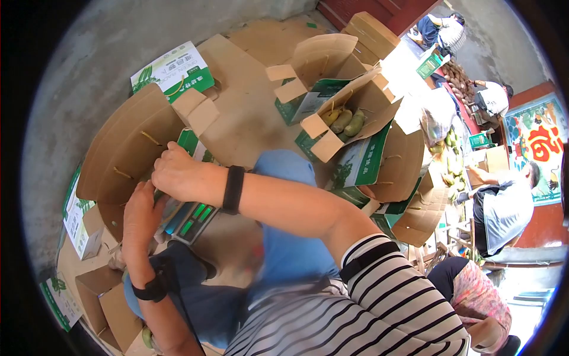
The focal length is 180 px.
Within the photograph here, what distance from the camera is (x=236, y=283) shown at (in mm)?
653

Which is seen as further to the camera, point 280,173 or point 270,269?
point 270,269

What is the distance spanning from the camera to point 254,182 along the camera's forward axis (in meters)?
0.228

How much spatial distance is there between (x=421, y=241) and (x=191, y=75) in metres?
1.111

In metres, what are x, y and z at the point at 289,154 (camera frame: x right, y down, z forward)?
(-0.014, -0.050, 0.303)

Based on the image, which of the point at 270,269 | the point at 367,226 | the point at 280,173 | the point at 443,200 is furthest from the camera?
the point at 443,200

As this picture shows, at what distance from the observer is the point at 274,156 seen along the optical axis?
301 mm

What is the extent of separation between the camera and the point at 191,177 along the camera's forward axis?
20.6 cm

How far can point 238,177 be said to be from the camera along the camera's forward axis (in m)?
0.225

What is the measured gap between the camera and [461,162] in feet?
3.603

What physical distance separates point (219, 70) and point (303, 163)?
824 mm

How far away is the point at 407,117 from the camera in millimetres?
1053

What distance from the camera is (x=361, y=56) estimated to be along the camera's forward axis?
29.18 inches

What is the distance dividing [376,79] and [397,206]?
53.5 cm

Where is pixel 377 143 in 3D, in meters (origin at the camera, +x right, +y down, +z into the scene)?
(0.250, -0.130, 0.524)

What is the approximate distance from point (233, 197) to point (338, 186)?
50.3 cm

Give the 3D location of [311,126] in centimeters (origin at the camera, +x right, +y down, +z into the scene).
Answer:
(3.8, -16.2, 48.7)

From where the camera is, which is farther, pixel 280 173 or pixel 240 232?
pixel 240 232

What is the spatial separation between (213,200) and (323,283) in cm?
30.2

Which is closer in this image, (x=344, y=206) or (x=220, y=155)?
(x=344, y=206)

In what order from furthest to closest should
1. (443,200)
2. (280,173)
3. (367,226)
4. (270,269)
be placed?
(443,200) > (270,269) > (280,173) > (367,226)

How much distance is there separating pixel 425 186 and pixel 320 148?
55.7cm

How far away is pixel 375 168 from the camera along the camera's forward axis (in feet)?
1.609
